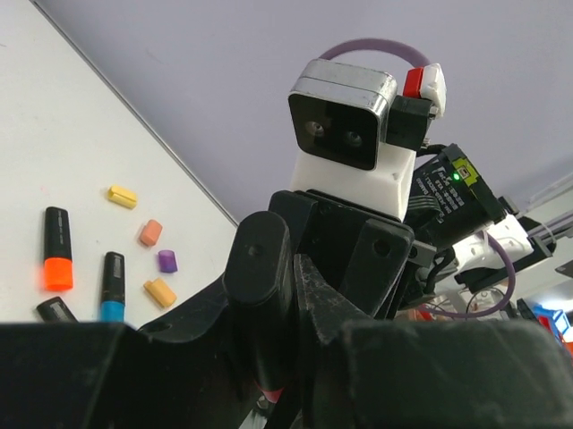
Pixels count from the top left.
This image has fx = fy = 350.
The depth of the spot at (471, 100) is 66 centimetres.
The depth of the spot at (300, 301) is 9 centimetres.
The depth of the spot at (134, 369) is 3 centimetres.
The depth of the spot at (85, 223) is 45 centimetres.
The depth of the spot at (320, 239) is 16 centimetres.
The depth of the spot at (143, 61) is 68 centimetres.
